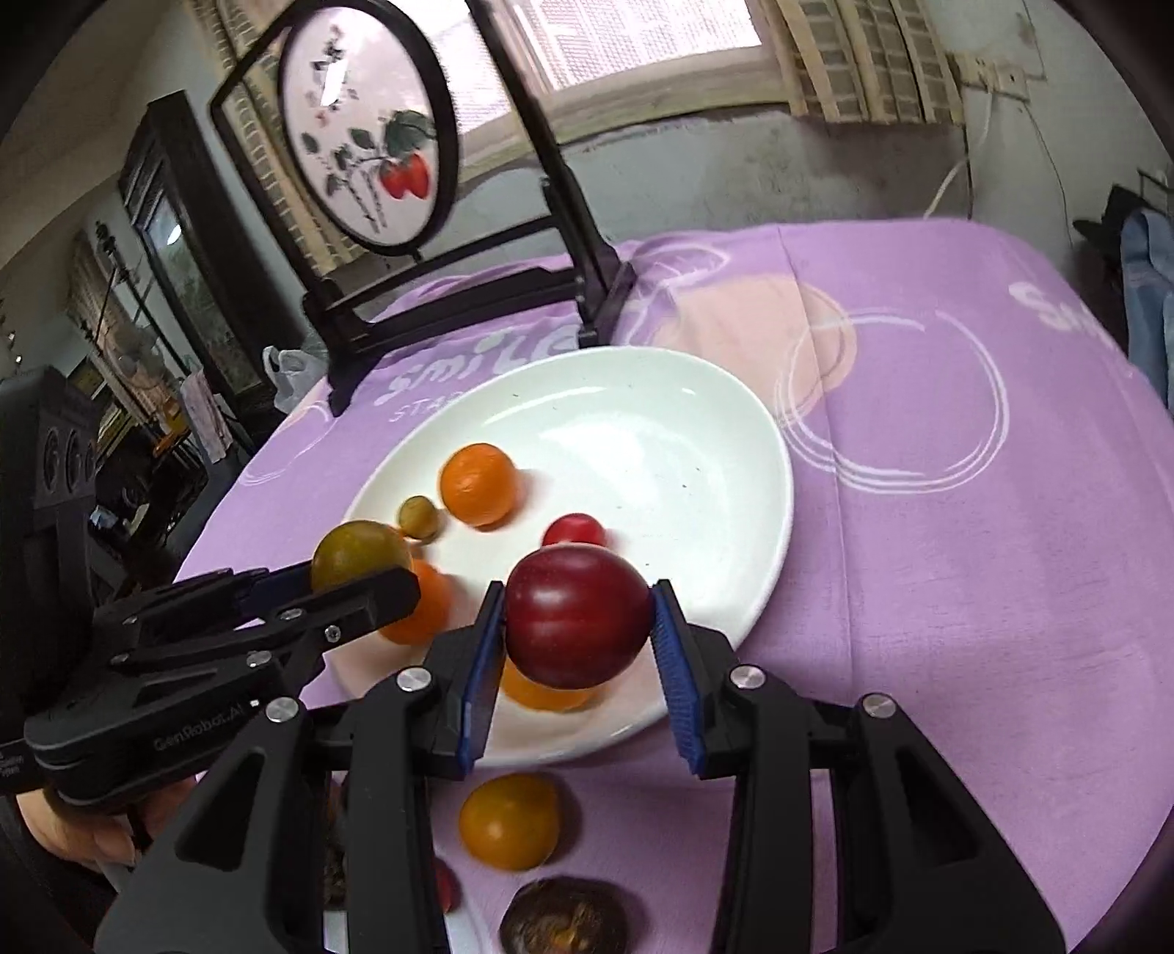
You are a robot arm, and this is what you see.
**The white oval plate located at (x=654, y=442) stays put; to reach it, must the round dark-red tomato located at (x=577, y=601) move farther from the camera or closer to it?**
Farther

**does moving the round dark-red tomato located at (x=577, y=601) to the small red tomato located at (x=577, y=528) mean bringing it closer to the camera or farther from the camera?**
Farther

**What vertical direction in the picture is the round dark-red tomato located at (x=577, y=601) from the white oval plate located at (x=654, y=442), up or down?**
Down

